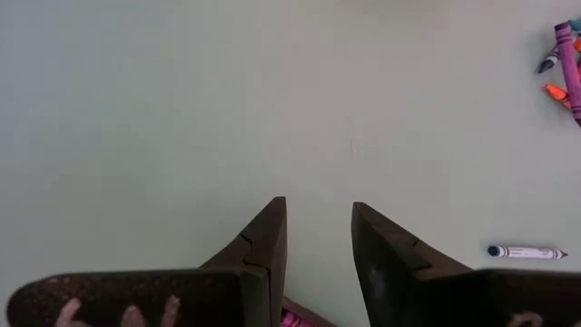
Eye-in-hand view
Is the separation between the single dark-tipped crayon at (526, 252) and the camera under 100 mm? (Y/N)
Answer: N
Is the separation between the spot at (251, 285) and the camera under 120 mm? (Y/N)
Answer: Y
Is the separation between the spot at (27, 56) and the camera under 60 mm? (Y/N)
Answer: N
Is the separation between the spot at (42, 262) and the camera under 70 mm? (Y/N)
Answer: N
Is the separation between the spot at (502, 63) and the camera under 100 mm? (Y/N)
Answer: N
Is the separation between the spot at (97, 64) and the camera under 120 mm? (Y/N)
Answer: N
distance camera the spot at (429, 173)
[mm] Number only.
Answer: 231
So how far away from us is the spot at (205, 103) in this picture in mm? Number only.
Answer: 183
